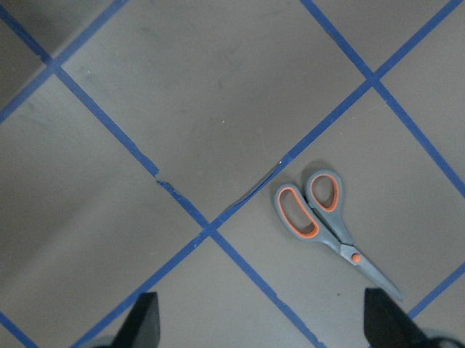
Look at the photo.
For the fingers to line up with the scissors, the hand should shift 8.8cm to the right.
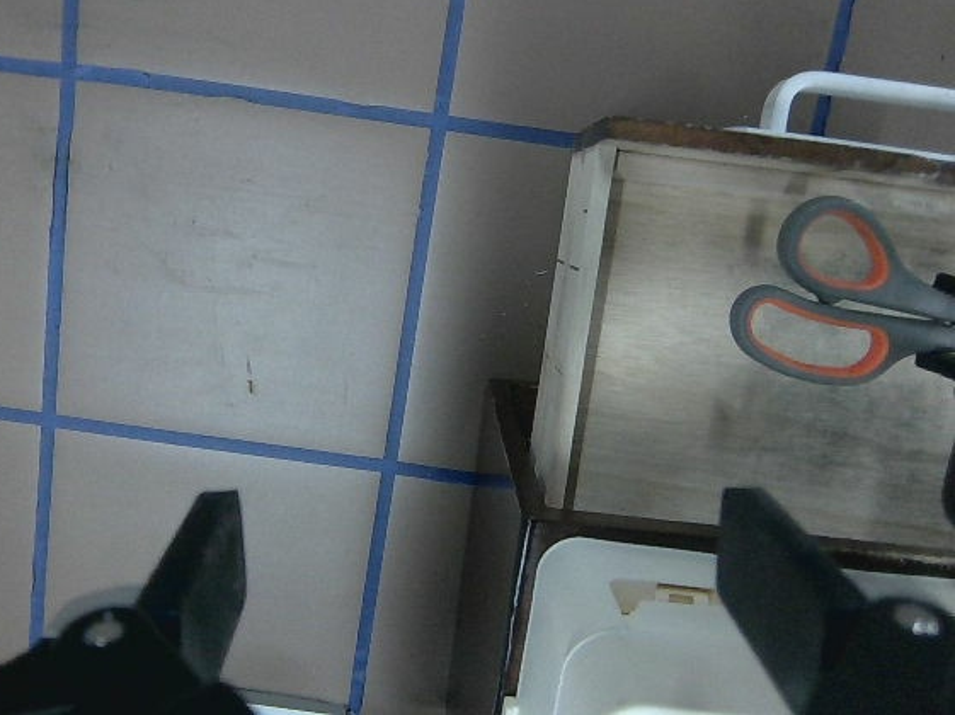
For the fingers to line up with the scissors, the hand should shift 20.2cm to the right.
